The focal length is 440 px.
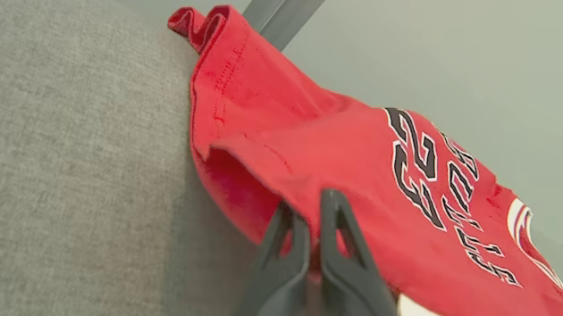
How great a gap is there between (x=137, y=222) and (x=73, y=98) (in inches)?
2.33

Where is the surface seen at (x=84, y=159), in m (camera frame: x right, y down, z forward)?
(-0.070, 0.001, 0.158)

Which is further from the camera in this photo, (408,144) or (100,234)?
(408,144)

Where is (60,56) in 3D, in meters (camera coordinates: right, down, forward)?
(-0.092, -0.042, 0.187)

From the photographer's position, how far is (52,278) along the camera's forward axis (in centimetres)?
12.4

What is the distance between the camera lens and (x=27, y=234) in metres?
0.128

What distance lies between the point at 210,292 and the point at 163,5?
0.470 meters

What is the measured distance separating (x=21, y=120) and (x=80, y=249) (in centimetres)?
5.3

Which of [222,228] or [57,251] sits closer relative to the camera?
[57,251]

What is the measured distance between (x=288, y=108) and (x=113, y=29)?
0.099 m

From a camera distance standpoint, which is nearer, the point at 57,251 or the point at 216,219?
the point at 57,251

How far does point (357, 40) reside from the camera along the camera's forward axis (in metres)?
0.605

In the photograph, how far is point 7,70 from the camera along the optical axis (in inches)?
6.47

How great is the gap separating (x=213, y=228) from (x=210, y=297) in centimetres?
3.0

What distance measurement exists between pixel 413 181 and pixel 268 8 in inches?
15.77

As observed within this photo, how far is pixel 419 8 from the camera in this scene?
578 millimetres

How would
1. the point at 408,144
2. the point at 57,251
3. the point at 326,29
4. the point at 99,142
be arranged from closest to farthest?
1. the point at 57,251
2. the point at 99,142
3. the point at 408,144
4. the point at 326,29

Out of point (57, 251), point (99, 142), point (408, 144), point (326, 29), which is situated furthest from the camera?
point (326, 29)

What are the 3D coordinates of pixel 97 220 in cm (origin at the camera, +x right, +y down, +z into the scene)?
(-6.0, 2.1, 14.5)

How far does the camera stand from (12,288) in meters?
0.116

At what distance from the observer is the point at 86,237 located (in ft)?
0.455

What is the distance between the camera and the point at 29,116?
15.7 cm

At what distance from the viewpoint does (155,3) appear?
54.0 centimetres
